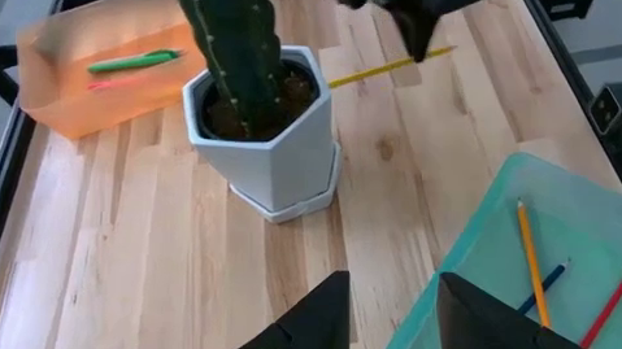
If the gripper moved sideways into the dark pencil seen at x=557, y=273, which side of the gripper, left or right, would trail behind the contact, as the camera sees it? Answer: Left.
Does dragging the red pencil seen at x=600, y=321 leftward take it away from the middle of the image? Answer: No.
